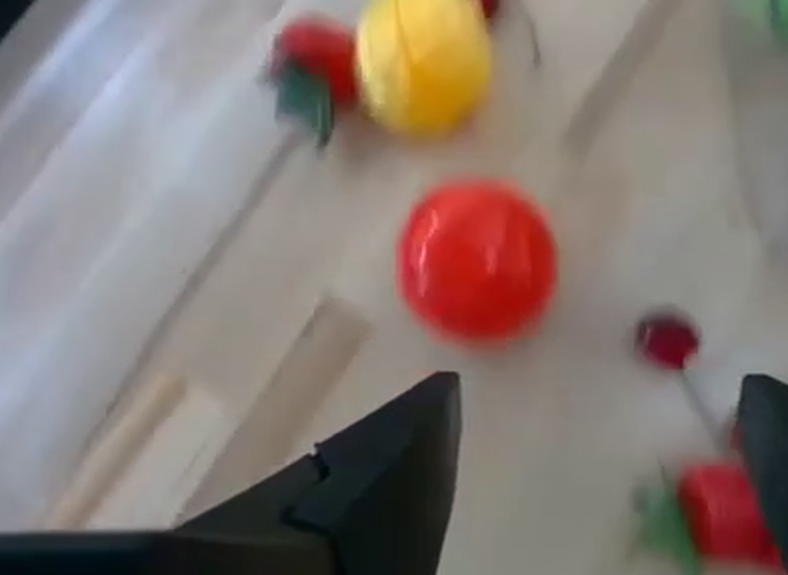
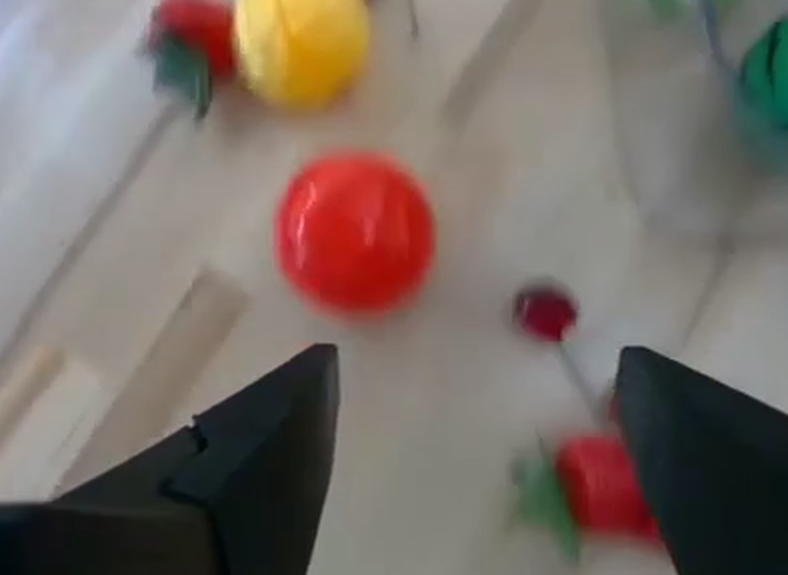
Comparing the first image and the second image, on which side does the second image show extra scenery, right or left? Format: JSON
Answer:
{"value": "right"}
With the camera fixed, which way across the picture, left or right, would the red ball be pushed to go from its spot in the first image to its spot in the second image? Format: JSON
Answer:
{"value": "left"}
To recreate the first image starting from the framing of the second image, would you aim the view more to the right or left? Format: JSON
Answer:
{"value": "left"}
